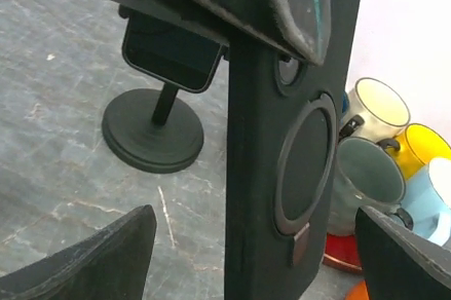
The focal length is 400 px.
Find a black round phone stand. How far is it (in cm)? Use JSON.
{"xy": [152, 129], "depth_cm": 43.0}
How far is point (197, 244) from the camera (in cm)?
39.4
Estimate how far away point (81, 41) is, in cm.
48.9
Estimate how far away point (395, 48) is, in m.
0.628
